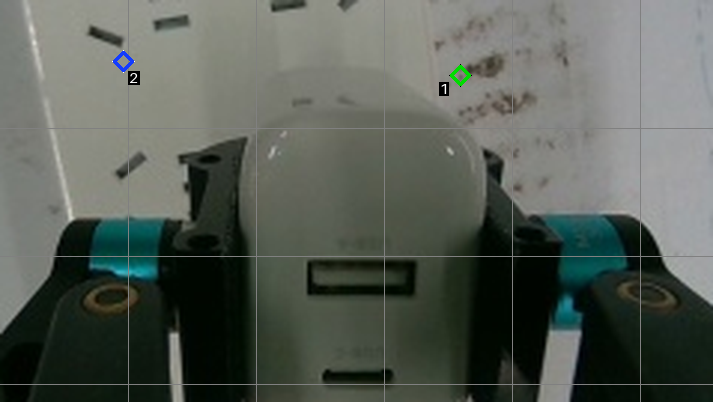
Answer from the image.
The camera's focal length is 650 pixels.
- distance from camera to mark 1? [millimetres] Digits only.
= 175
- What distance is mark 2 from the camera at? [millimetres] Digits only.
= 132
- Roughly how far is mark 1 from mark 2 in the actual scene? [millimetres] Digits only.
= 88
